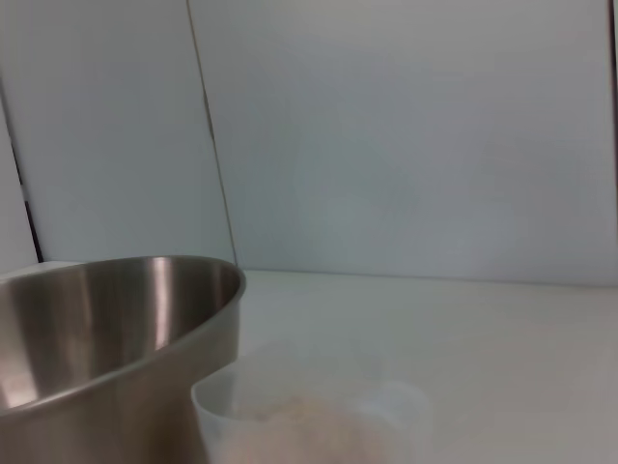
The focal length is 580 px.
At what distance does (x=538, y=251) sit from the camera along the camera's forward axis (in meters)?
0.493

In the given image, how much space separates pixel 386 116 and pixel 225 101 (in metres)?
0.187

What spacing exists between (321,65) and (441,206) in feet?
0.564

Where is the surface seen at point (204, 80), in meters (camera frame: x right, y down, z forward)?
(-0.119, -0.163, 0.626)

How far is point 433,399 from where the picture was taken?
0.336m

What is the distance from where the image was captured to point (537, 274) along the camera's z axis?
1.638 feet

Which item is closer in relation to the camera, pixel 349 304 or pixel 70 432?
pixel 70 432

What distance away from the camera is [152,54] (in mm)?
660

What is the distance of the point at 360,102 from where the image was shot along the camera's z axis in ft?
1.757

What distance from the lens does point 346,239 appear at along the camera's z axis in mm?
592

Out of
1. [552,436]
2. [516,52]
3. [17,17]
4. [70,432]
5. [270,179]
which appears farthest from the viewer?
[17,17]

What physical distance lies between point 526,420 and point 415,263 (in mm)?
263

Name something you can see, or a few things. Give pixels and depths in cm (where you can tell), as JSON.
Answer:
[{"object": "bowl", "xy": [105, 329], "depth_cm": 36.3}, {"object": "cup", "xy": [309, 416]}]

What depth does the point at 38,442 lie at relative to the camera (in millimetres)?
207

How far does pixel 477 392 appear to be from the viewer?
1.104 ft

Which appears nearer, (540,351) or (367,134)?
(540,351)

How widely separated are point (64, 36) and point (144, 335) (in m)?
0.524

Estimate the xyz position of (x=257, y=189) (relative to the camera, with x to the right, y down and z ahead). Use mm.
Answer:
(-63, -47, 633)
